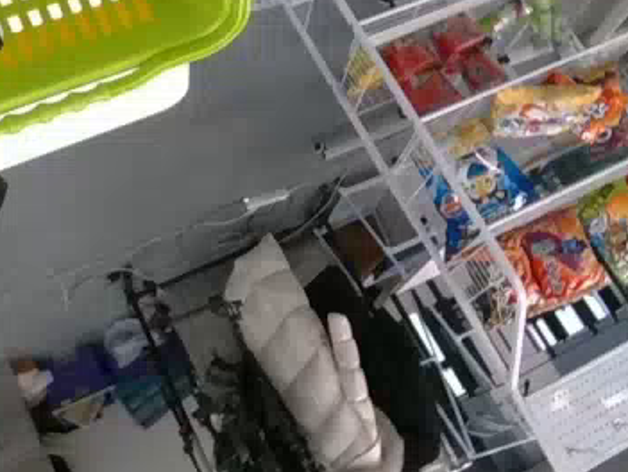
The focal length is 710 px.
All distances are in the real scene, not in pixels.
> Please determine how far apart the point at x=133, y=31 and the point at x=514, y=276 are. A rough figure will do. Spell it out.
one hundred fifteen centimetres
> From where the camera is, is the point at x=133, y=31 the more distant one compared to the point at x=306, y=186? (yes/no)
no
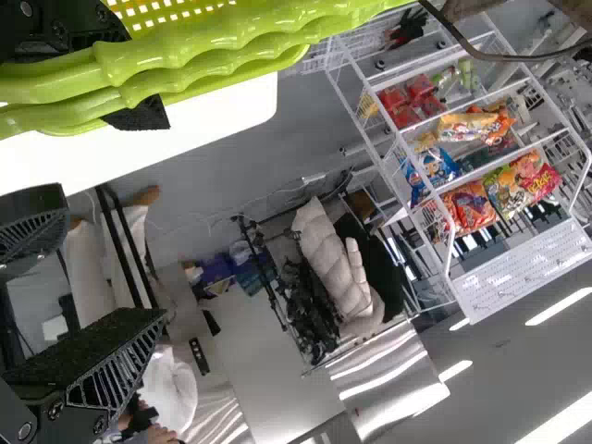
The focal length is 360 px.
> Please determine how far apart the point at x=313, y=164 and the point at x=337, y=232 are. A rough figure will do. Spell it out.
eighty centimetres
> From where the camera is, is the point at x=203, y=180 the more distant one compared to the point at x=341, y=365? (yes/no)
no
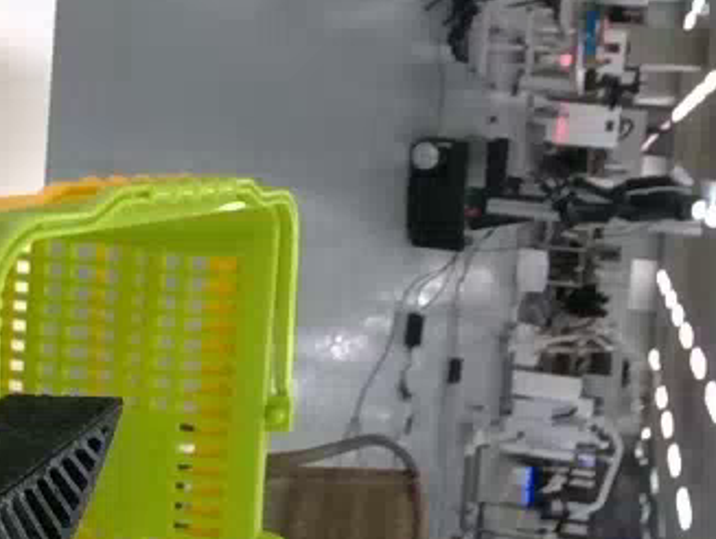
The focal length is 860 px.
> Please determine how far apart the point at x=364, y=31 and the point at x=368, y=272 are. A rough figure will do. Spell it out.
one hundred twelve centimetres
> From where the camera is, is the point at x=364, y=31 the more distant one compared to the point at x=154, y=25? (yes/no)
yes
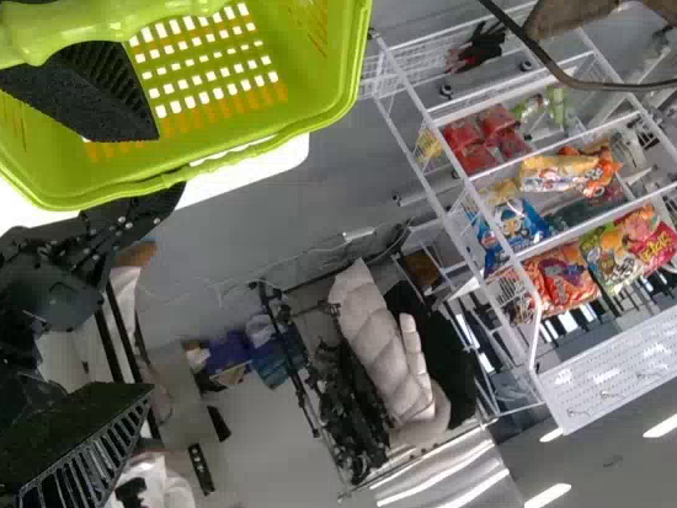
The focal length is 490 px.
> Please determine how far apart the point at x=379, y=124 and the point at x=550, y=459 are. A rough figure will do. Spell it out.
five hundred sixty-seven centimetres
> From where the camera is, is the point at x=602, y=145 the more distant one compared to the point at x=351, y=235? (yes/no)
no
